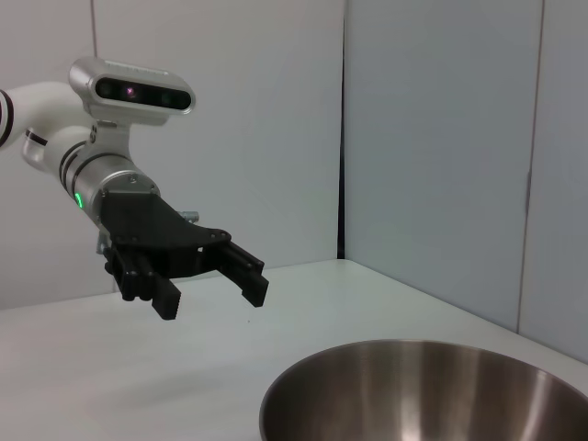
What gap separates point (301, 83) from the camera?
937 mm

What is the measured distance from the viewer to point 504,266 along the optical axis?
2.342ft

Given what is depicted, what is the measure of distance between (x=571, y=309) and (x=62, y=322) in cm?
63.0

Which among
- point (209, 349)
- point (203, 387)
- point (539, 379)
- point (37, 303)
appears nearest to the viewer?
point (539, 379)

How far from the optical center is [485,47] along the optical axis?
2.296 feet

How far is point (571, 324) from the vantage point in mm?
638

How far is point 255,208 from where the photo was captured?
3.095ft

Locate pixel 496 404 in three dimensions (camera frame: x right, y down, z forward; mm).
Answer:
(150, 140, 430)

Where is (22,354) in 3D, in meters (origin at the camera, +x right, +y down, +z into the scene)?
(-0.320, 0.153, 0.647)

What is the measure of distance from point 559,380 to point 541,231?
0.972ft

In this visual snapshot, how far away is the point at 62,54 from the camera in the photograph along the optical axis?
2.478 ft

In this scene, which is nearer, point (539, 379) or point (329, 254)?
point (539, 379)

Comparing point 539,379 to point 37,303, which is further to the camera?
point 37,303

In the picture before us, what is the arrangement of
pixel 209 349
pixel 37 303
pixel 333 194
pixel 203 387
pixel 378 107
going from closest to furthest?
pixel 203 387 < pixel 209 349 < pixel 37 303 < pixel 378 107 < pixel 333 194

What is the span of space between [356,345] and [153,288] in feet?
0.570

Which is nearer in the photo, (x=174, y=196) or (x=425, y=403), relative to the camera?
(x=425, y=403)

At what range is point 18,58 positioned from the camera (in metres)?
0.732

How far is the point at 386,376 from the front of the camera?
0.457 metres

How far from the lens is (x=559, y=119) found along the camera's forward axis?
2.037ft

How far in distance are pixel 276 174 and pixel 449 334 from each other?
403 mm

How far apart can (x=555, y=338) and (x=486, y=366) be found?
26.8 cm

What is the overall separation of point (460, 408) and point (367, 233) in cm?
54.8

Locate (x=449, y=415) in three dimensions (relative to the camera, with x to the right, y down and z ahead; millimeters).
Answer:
(119, 154, 445)
